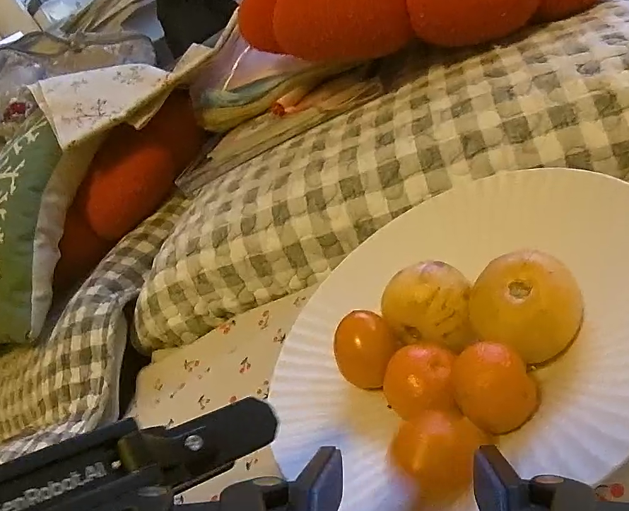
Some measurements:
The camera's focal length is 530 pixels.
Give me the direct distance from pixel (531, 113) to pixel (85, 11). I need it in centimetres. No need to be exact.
140 cm
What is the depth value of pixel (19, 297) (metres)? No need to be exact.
0.51 m
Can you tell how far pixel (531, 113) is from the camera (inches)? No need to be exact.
12 in
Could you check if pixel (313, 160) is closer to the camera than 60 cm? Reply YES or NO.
YES
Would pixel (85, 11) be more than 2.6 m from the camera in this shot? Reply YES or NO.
NO
